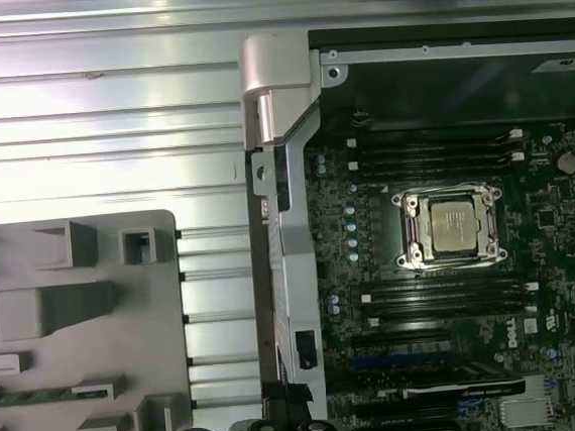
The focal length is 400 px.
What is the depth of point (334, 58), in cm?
21.2
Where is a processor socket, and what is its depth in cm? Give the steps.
Location: (448, 221)
Edges: (404, 231), (495, 223)
Size in pixels = √((495 - 404)² + (231 - 223)²) = 91 px
Physical size ≈ 8.4 cm
Depth = focal length × physical size / size in pixels = 400 × 8.4 / 91 = 36.9 cm
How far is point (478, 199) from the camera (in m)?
0.356
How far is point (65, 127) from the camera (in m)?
0.377
